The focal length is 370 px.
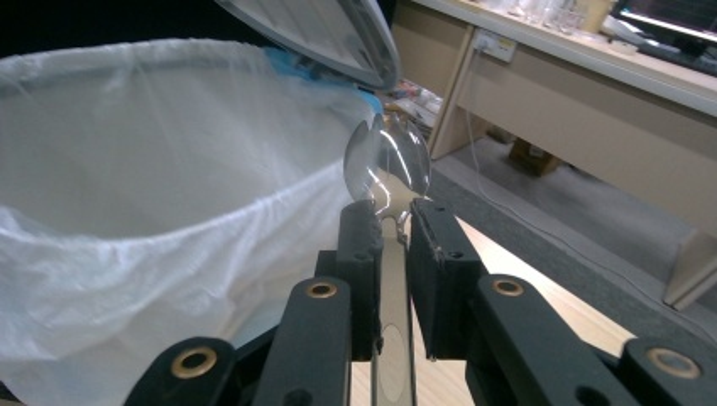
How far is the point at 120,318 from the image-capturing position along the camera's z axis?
125mm

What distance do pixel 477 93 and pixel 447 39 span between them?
27.1cm

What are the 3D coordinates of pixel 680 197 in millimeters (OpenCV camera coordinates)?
(1122, -20, 1268)

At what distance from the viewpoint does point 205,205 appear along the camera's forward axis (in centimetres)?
35.4

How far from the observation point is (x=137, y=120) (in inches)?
10.71

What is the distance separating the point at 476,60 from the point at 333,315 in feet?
5.540

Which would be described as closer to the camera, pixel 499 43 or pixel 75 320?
pixel 75 320

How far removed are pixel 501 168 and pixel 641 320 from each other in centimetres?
91.9

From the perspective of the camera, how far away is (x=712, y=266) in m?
1.267

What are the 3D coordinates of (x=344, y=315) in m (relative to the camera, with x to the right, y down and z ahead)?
(-0.002, 0.019, 0.061)

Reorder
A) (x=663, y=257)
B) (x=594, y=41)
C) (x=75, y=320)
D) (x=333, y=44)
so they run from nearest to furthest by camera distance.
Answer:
(x=75, y=320)
(x=333, y=44)
(x=594, y=41)
(x=663, y=257)

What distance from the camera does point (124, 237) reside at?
0.306 meters

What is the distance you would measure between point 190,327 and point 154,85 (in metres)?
0.202

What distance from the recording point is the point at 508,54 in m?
1.446

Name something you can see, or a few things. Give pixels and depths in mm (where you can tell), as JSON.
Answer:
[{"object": "white bag", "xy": [127, 170], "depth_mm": 287}, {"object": "clear plastic spork", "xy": [388, 166]}]

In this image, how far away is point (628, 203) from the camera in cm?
192.0

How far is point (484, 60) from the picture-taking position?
1.526m

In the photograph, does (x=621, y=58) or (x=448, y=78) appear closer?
(x=621, y=58)
